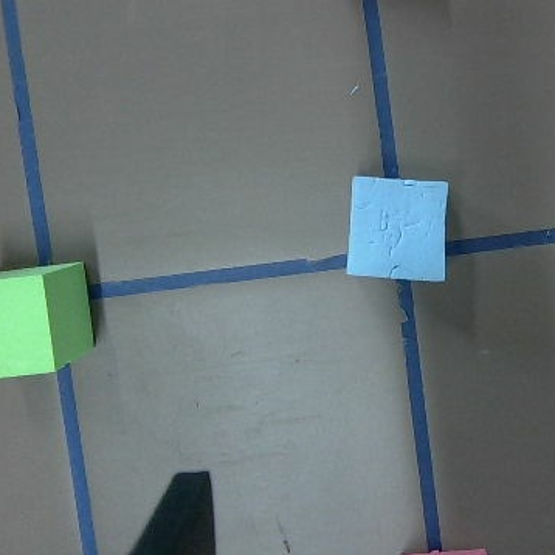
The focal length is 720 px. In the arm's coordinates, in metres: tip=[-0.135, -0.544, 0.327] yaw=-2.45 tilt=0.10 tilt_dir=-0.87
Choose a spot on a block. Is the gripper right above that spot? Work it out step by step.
Block: pixel (20, 323)
Going straight down, the gripper lands at: (395, 303)
Error right in the picture ≈ -0.227 m
Error up in the picture ≈ 0.001 m
Picture right, in the arm's axes = (cos(yaw), sin(yaw)) = (cos(-2.45), sin(-2.45)) = (-0.770, -0.638)
Picture up, in the arm's axes = (-sin(yaw), cos(yaw)) = (0.638, -0.770)
Move = error right × picture right + error up × picture up = -0.227 × (-0.770, -0.638) + 0.001 × (0.638, -0.770) = (0.175, 0.144) m
Target = tip + move = (-0.135, -0.544) + (0.175, 0.144) = (0.040, -0.400) m
Length of the move = √(0.175² + 0.144²) = 0.227 m
Lined up (within 0.02 m)? 0.227 ≥ 0.02, so no
